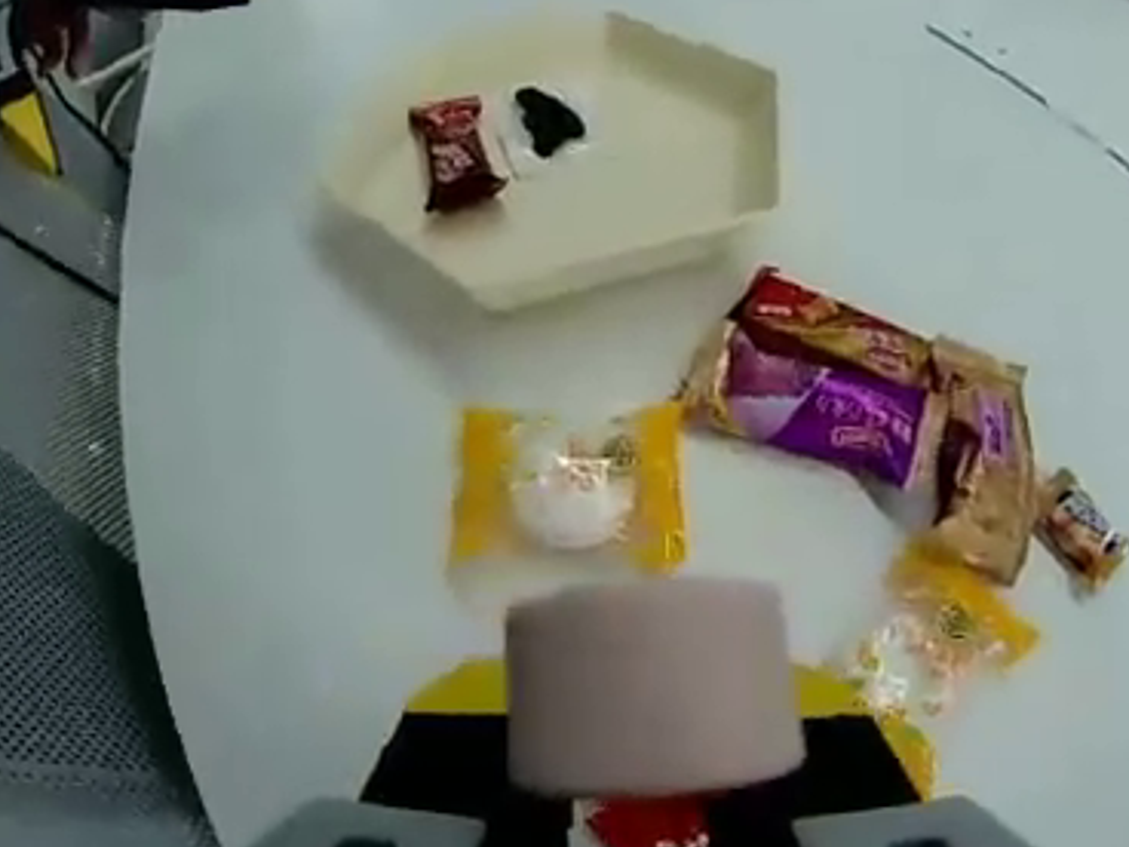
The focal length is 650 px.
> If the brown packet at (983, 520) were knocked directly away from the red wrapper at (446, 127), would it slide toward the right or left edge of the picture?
right
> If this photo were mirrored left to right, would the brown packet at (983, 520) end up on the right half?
no
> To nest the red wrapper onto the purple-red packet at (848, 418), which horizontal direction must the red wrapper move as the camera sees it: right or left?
right
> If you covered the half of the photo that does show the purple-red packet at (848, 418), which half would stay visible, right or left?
left
